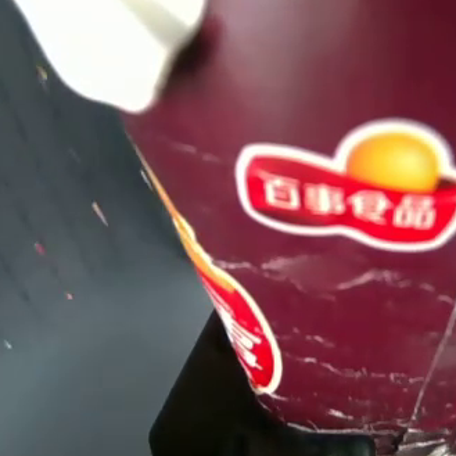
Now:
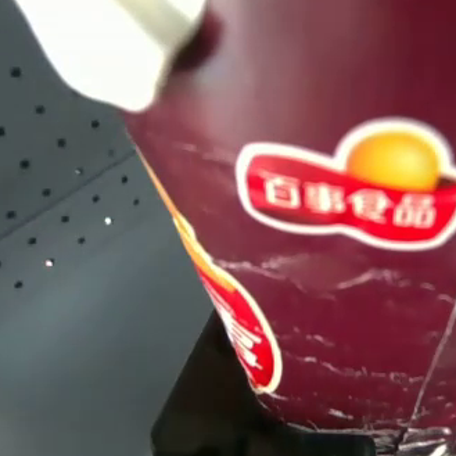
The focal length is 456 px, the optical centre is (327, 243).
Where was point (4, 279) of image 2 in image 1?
out of view
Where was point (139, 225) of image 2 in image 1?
[32, 322]
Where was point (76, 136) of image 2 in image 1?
out of view
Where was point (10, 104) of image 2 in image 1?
out of view
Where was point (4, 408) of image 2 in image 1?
out of view
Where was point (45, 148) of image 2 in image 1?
out of view
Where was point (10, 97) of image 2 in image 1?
out of view
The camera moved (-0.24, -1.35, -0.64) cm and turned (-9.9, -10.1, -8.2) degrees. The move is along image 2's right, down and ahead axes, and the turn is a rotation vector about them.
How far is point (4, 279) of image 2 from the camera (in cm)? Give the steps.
Match in image 1: out of view, so can't triangulate
Estimated depth ≈ 29.1 cm
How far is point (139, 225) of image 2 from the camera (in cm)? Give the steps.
Match in image 1: (32, 322)
Lens distortion: too large to triangulate
Estimated depth ≈ 35.4 cm
